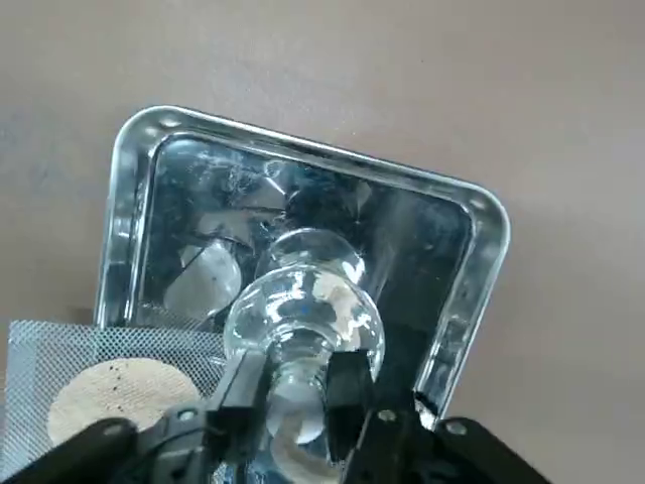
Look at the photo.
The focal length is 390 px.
Question: Which sits closer to the camera, point <348, 364> or point <463, 229>, in this frame?
Answer: Point <348, 364>.

Question: Is the shiny metal tray at <120, 212> more distant from the camera than 30 cm? Reply YES or NO.
Answer: NO.

Question: How much is the distance from point <348, 364> to the shiny metal tray at <120, 212>?
Answer: Approx. 14.9 cm.

Question: What depth does the camera see point <593, 183> at?
Answer: Approx. 21.3 cm.

Question: What's the range from the camera to point <375, 273>?
Answer: Approx. 22.4 cm.

Question: Point <420, 155> is how far from the camera?
Answer: Approx. 21.0 cm.

